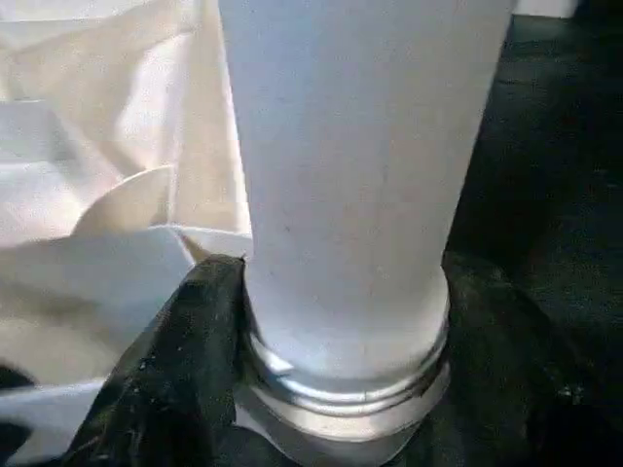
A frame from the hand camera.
> How far away from the viewer does point (x=526, y=385) sit, in inches?
2.3 inches
> What's the distance to point (x=360, y=375) from the camera position, in inches?
2.9 inches
> Depth of point (x=354, y=407) from the viewer, in inches?
3.0 inches
> Under 6.4 inches from the camera, point (x=396, y=413)? Yes or no?
yes
> In this image, is point (x=350, y=366) over 5 inches away from the camera? Yes or no?
no
> If I drew a straight line from point (x=350, y=366) to point (x=354, y=407), how long would it be, in inches?
0.4 inches
